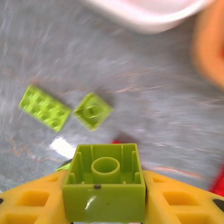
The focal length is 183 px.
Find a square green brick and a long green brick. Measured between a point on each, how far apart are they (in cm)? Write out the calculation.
Square green brick: at (92, 110), depth ≈ 20.9 cm
Long green brick: at (44, 108), depth ≈ 22.8 cm
Offset across the image ≈ 6.2 cm
Depth offset = 22.8 − 20.9 = 1.9 cm
Distance = √(offset across the image² + depth offset²) = √(6.2² + 1.9²) = 6.5 cm
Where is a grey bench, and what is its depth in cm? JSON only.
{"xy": [165, 107], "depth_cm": 21.4}
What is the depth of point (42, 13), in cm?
22.9
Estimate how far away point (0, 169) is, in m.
0.259
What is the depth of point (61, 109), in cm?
22.4
